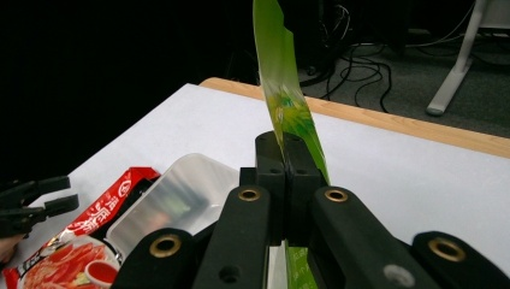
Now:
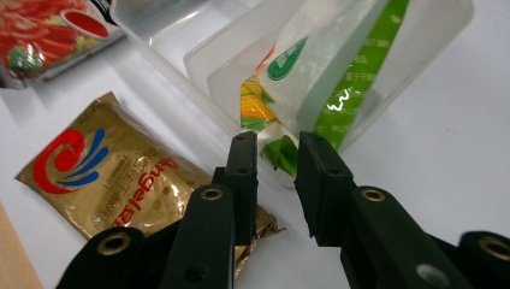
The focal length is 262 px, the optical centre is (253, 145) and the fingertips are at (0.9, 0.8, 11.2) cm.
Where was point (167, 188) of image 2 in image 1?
out of view
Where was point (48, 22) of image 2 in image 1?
[75, 283]
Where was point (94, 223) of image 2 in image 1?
out of view
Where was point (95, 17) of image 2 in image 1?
[111, 263]
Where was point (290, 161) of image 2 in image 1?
out of view
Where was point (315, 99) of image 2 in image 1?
out of view
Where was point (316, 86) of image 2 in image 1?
out of view
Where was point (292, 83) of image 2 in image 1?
out of view
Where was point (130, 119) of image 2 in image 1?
out of view
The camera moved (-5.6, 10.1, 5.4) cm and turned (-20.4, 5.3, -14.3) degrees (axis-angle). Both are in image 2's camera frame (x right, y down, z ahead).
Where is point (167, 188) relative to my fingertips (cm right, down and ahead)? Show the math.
Match in image 1: out of view, so can't triangulate
Depth ≈ 16.6 cm
Right of the camera = (x - centre x) × depth / focal length = (167 - 253) × 16.6 / 262 = -5.4 cm
Down from the camera = (y - centre y) × depth / focal length = (188 - 145) × 16.6 / 262 = 2.7 cm
Offset = (right, down, depth) - fingertips = (-5.4, 2.7, 16.6) - (0.9, 0.8, 11.2) = (-6.3, 1.9, 5.4) cm
Would the fingertips close on that exact spot? no
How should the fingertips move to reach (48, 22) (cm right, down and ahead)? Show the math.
Match in image 1: (75, 283)
Lens distortion: small
Corrected for the turn = (75, 283) rotated by (20.4, -5.3, 14.3) degrees = (38, 137)
Shift in y = 137 - 22 = 115 px
Pixels from centre = 137 - 145 = -8 px
Depth = (focal length × move down - pixels from centre × move ahead) / shift = (262 × 10.1 - (-8) × 5.4) / 115 = (2646.2 - (-43.2)) / 115 = 2689.4 / 115 = 23.4 cm
Right of the camera ≈ -18.5 cm
Down from the camera ≈ -11.1 cm
Offset = (right, down, depth) - fingertips = (-18.5, -11.1, 23.4) - (0.9, 0.8, 11.2) = (-19.4, -11.9, 12.2) cm
Would the fingertips close on that exact spot? no
